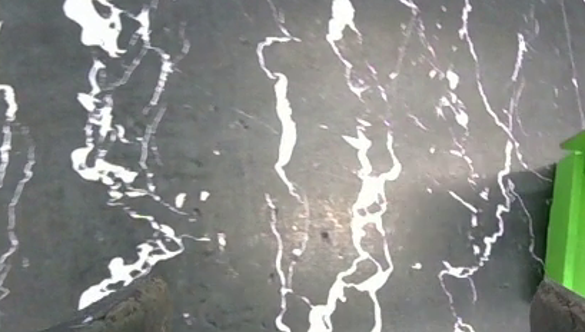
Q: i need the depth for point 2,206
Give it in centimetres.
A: 30.9 cm
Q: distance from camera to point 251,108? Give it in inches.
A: 12.7 in
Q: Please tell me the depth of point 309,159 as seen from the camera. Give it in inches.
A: 12.5 in
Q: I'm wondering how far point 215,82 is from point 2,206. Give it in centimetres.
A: 11.8 cm
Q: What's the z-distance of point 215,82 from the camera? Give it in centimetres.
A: 32.5 cm
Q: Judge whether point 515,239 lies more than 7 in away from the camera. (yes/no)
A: Yes
